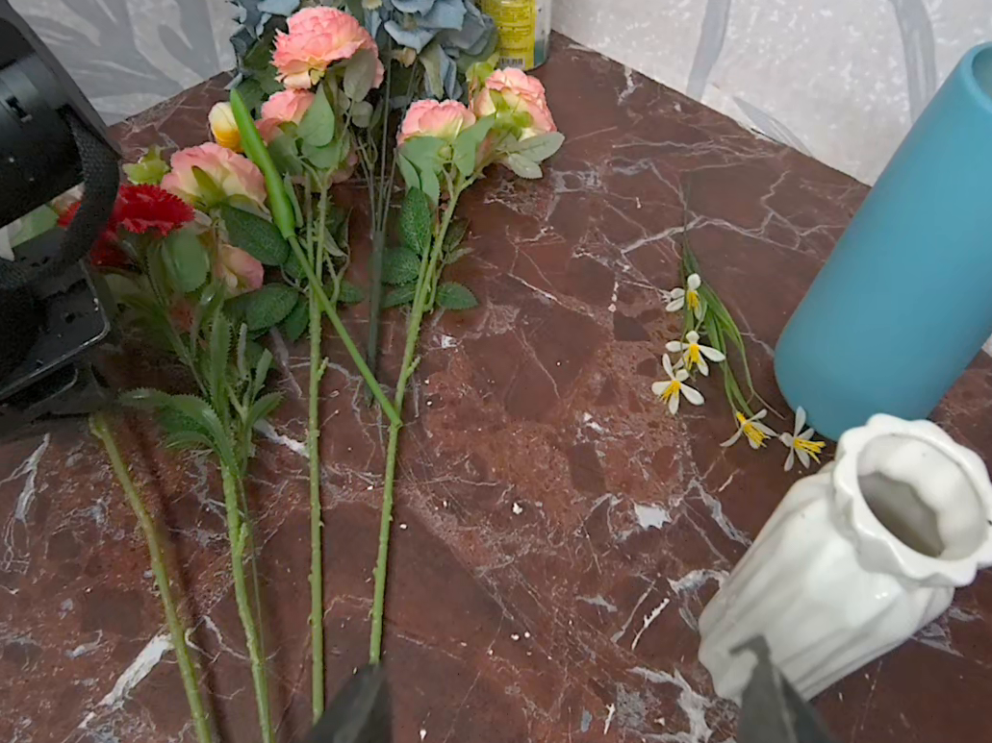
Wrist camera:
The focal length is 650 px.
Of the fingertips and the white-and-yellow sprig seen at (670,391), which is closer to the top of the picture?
The white-and-yellow sprig seen at (670,391).
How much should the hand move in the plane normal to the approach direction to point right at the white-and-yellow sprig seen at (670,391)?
Right by 0.067 m; down by 0.138 m.
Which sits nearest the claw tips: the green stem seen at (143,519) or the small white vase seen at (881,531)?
The small white vase.
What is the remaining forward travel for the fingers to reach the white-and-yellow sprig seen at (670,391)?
~0.297 m.
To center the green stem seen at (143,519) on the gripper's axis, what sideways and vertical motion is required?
Left by 0.233 m; down by 0.162 m.
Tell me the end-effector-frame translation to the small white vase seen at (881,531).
Right by 0.093 m; down by 0.049 m; forward by 0.084 m.
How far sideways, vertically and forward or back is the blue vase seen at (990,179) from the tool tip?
Right by 0.179 m; up by 0.016 m; forward by 0.210 m.
